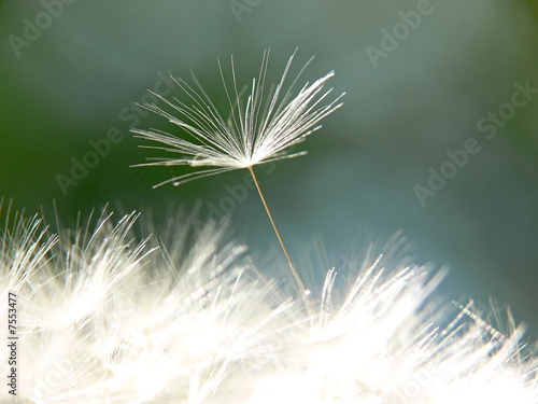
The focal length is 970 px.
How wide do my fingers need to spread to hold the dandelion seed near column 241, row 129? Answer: 12 mm
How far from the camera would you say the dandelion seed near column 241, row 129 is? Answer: 56 mm
